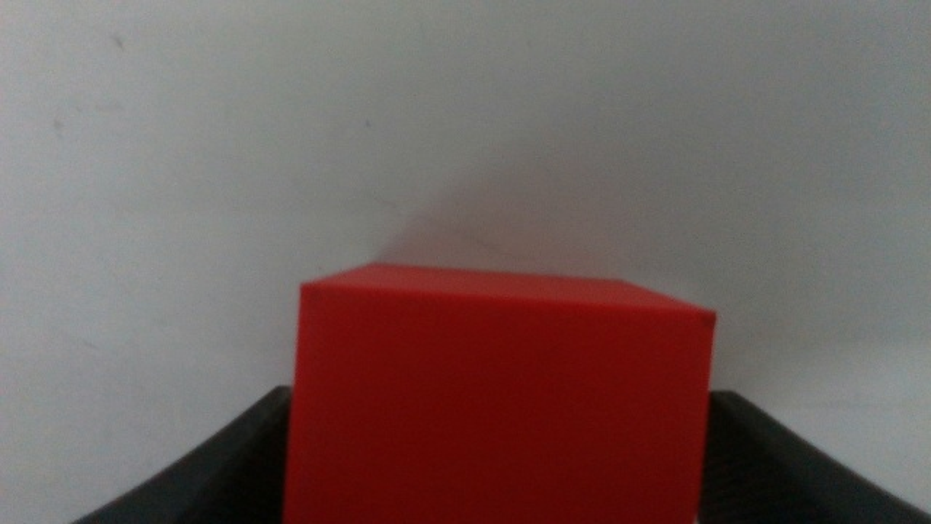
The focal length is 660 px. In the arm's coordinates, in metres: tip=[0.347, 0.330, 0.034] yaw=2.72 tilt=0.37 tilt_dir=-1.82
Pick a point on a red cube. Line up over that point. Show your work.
Red cube: pixel (501, 393)
Where the gripper would land: (502, 436)
Error right in the image ≈ 0.000 m
Error up in the image ≈ 0.012 m
Image right, in the arm's axes = (cos(yaw), sin(yaw)) = (cos(2.72), sin(2.72)) = (-0.912, 0.409)
Image up, in the arm's axes = (-sin(yaw), cos(yaw)) = (-0.409, -0.912)
Move = error right * image right + error up * image up = 0.000 * (-0.912, 0.409) + 0.012 * (-0.409, -0.912) = (-0.005, -0.011) m
New position = tip + move = (0.347, 0.330) + (-0.005, -0.011) = (0.342, 0.319) m
Distance to move = sqrt((-0.005)^2 + (-0.011)^2) = 0.012 m
Lined up before the move (within 0.02 m)? 0.012 < 0.02, so yes
